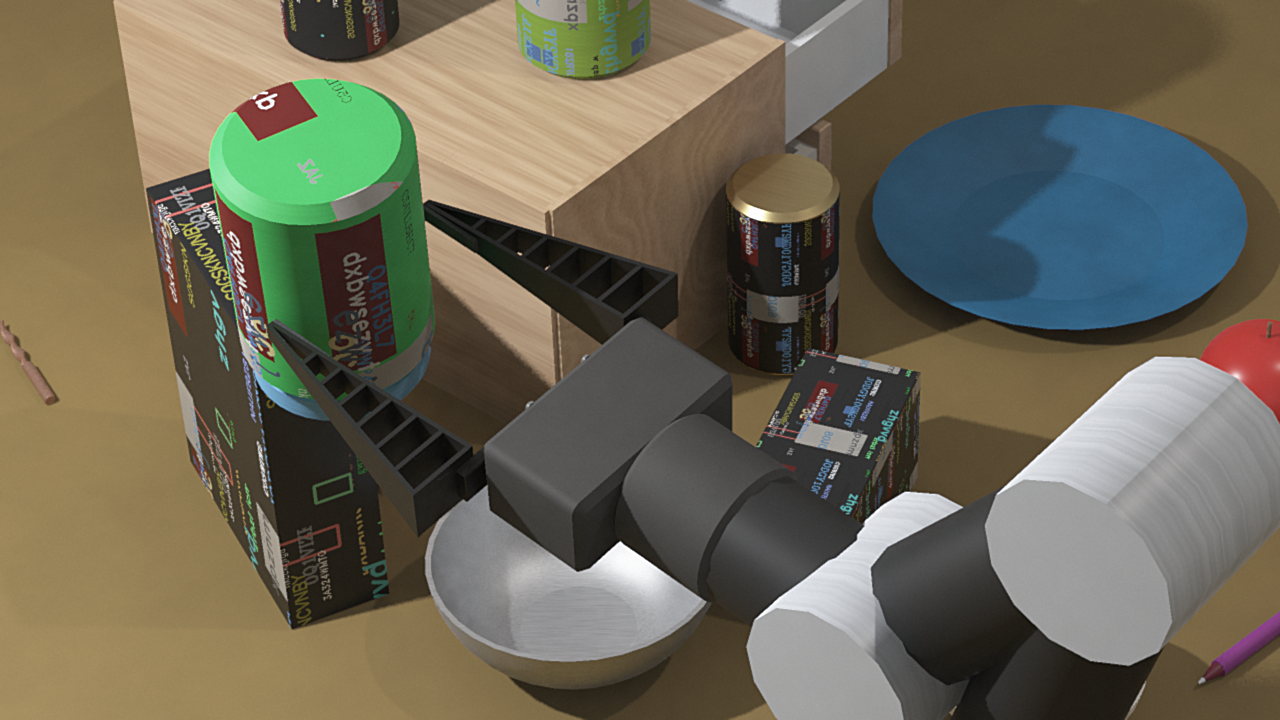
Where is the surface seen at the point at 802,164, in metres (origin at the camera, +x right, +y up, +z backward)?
(0.095, 0.114, -1.837)

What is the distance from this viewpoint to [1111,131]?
203.2 cm

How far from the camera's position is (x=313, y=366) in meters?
1.335

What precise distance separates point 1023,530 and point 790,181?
29.30 inches

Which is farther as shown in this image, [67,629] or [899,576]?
[67,629]

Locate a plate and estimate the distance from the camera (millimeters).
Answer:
[1059, 217], 1984 millimeters

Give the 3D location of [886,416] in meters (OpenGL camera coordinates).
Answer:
(0.135, -0.031, -1.727)

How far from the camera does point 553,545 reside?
1283 millimetres

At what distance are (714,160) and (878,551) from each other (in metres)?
0.646

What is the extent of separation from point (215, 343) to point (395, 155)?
38.0 centimetres

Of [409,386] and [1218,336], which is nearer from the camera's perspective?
[409,386]

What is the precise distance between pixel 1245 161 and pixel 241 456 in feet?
2.335

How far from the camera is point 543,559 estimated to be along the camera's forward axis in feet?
5.733

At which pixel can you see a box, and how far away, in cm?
(254, 442), 166.2 cm

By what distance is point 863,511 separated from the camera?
1692 millimetres

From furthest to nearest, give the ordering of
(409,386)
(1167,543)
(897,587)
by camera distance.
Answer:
(409,386) > (897,587) > (1167,543)

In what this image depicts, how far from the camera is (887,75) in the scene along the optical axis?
211.7 centimetres

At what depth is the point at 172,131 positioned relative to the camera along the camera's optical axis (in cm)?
193.0

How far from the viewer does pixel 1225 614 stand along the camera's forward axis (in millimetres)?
1714
